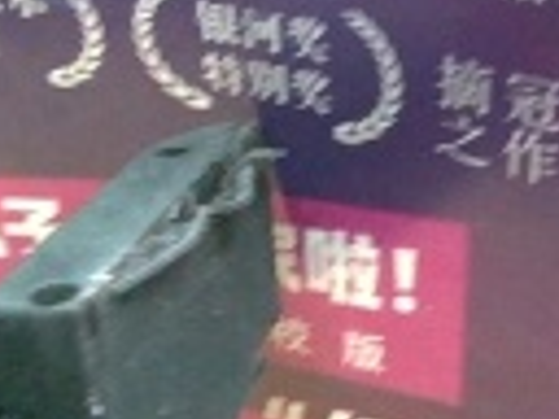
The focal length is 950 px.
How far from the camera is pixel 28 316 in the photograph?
67 millimetres

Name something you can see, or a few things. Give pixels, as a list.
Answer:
- purple cover [517,172]

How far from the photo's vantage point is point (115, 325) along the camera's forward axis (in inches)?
2.73

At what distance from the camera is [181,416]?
0.080 m

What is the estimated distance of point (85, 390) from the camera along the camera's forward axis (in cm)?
6.9

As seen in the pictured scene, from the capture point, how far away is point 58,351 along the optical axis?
68 millimetres
